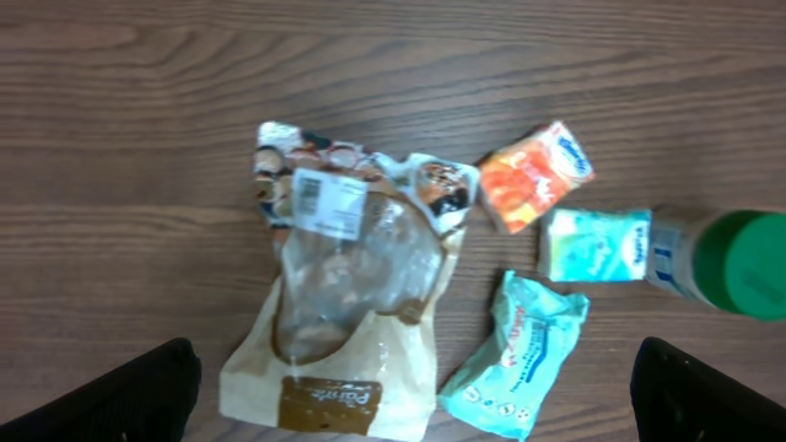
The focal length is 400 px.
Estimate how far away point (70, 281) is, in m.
0.279
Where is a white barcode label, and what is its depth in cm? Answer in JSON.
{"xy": [328, 200], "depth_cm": 25.7}
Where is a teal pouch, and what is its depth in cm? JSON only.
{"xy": [516, 356], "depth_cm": 27.5}
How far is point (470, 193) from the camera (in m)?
0.279
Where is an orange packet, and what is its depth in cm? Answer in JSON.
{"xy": [533, 176], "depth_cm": 27.3}
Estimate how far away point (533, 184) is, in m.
0.273
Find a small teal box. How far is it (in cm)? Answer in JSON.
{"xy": [595, 246], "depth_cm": 28.0}
